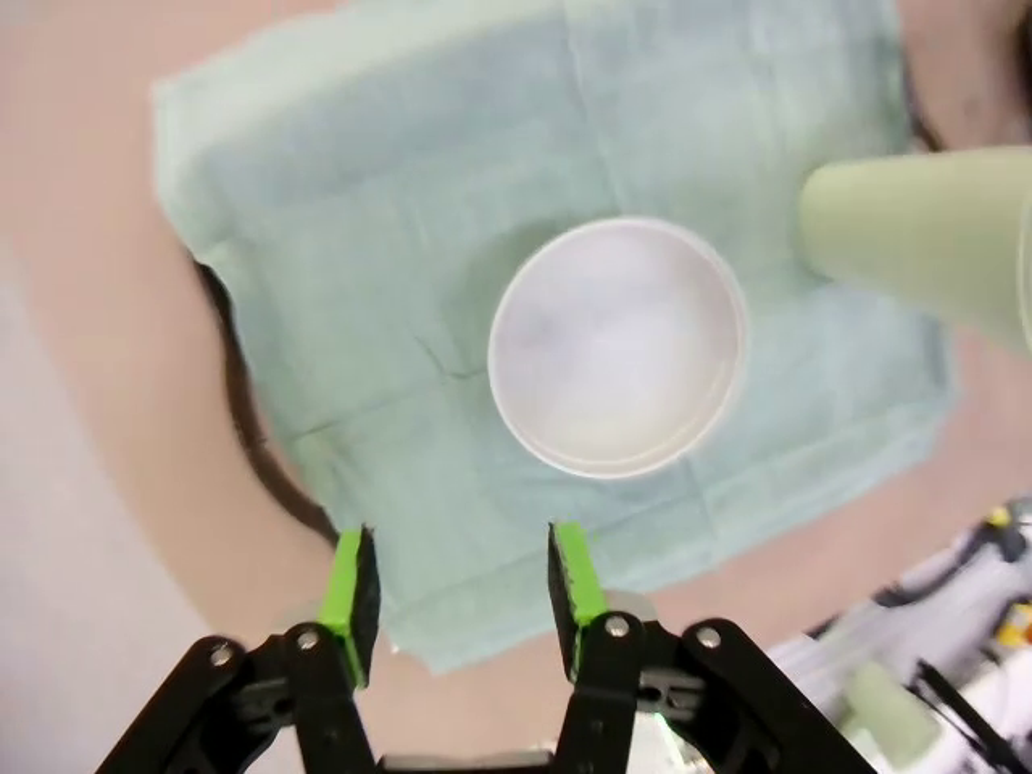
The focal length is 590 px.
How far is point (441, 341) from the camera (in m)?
0.28
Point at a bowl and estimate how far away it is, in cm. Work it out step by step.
Position in the image: (618, 347)
Edges: (617, 218), (617, 479)
Apparent size = 479 - 218 = 261 px
Actual size: about 12.3 cm
Depth = focal length * actual size / apparent size = 590 * 12.3 / 261 = 27.8 cm
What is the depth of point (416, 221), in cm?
26.3
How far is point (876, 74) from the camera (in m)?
0.25
